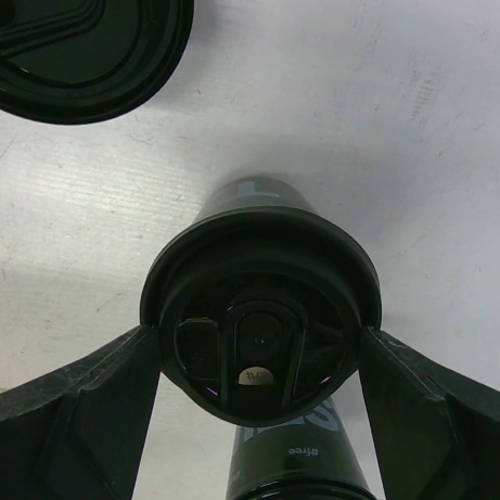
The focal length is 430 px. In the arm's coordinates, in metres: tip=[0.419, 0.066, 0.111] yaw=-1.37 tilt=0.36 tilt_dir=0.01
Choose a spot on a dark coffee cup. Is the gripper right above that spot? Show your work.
Dark coffee cup: pixel (290, 468)
Spot straight below the gripper: (251, 312)
Gap right in the image ≈ 0.019 m
Gap up in the image ≈ -0.102 m
Image right, in the arm's axes = (cos(yaw), sin(yaw)) = (cos(-1.37), sin(-1.37)) = (0.199, -0.980)
Image up, in the arm's axes = (-sin(yaw), cos(yaw)) = (0.980, 0.199)
Move = gap right × image right + gap up × image up = 0.019 × (0.199, -0.980) + (-0.102) × (0.980, 0.199) = (-0.096, -0.039) m
Goal = tip + move = (0.419, 0.066) + (-0.096, -0.039) = (0.323, 0.027) m
Length of the move = √((-0.096)² + (-0.039)²) = 0.104 m
Lined up (within 0.02 m)? 0.104 ≥ 0.02, so no
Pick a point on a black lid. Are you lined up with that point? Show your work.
Black lid: pixel (260, 315)
Spot straight below the gripper: (251, 312)
Gap right in the image ≈ 0.002 m
Gap up in the image ≈ 0.007 m
Image right, in the arm's axes = (cos(yaw), sin(yaw)) = (cos(-1.37), sin(-1.37)) = (0.199, -0.980)
Image up, in the arm's axes = (-sin(yaw), cos(yaw)) = (0.980, 0.199)
Move = gap right × image right + gap up × image up = 0.002 × (0.199, -0.980) + 0.007 × (0.980, 0.199) = (0.007, -0.001) m
Goal = tip + move = (0.419, 0.066) + (0.007, -0.001) = (0.426, 0.065) m
Length of the move = √(0.007² + (-0.001)²) = 0.007 m
Lined up (within 0.02 m)? 0.007 < 0.02, so yes
